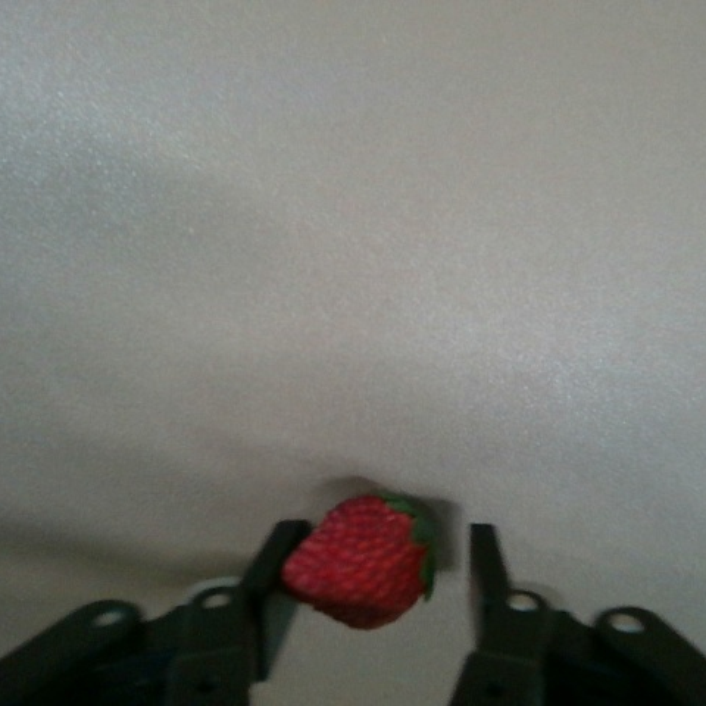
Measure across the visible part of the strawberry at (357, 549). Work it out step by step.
Physical span ≈ 3.1 cm
Endpoints: (324, 517), (414, 603)
Span in pixels = √((414 − 324)² + (603 − 517)²) = 124 px
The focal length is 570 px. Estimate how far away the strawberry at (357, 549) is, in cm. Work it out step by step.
Distance from the camera = focal length × physical span ÷ span in pixels = 570 × 3.1 ÷ 124 = 14.2 cm
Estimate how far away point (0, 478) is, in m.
0.136
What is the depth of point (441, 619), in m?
0.164
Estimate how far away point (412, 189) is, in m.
0.148
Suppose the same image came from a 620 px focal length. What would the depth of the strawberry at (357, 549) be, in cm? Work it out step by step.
Distance from the camera = focal length × physical span ÷ span in pixels = 620 × 3.1 ÷ 124 = 15.5 cm
